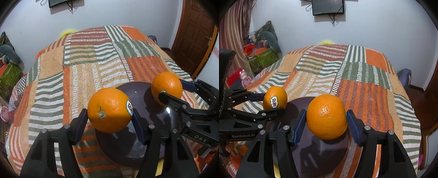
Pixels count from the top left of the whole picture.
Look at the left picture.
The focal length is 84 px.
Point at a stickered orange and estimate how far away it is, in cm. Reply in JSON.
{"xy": [109, 110], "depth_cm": 9.0}
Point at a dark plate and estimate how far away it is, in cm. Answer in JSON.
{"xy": [136, 144], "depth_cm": 13.6}
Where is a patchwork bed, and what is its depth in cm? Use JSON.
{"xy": [82, 68], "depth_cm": 25.9}
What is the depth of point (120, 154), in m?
0.123
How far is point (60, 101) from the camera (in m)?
0.204
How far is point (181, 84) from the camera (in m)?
0.110
